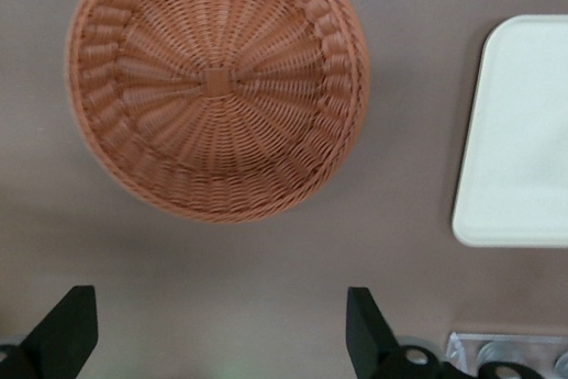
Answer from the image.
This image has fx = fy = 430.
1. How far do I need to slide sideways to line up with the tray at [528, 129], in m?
right: 0.315 metres
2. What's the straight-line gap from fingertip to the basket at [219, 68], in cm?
about 32.2 centimetres
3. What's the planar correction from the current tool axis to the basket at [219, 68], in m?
left: 0.026 metres and up: 0.095 metres
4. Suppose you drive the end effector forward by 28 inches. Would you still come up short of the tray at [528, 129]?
no
